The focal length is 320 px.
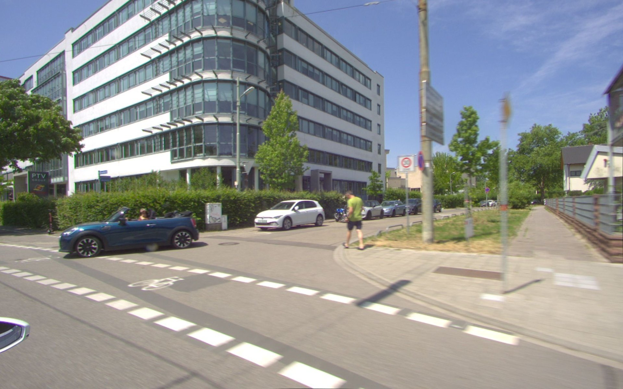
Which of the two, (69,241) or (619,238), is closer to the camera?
(619,238)

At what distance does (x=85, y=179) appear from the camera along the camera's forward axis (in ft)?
117

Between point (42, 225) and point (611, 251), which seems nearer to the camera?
point (611, 251)

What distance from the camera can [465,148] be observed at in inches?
679

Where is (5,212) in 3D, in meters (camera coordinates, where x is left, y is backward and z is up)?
(24.13, -25.07, -0.91)

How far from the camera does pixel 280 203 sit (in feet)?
56.6

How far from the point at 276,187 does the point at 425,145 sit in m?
14.9

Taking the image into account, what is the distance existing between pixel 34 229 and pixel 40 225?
1.77 m

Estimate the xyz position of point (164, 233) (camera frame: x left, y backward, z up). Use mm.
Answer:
(4627, -10009, -1010)

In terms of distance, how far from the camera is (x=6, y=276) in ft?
22.2

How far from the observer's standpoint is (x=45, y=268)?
7.68m

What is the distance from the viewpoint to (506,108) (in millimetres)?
4902

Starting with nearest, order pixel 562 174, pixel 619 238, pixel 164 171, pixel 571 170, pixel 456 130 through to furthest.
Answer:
pixel 619 238
pixel 456 130
pixel 164 171
pixel 571 170
pixel 562 174

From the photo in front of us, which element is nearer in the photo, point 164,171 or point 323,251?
point 323,251

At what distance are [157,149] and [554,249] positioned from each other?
27.5 m

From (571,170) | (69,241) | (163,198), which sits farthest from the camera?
(571,170)

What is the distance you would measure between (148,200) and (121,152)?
794 inches

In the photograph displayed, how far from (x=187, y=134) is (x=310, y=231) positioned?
49.9 feet

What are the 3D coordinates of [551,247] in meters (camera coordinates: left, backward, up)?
(-6.84, -9.10, -1.28)

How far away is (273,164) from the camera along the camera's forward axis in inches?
884

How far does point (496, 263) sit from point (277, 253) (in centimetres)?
552

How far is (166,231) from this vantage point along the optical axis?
32.9ft

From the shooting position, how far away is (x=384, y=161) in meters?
53.2
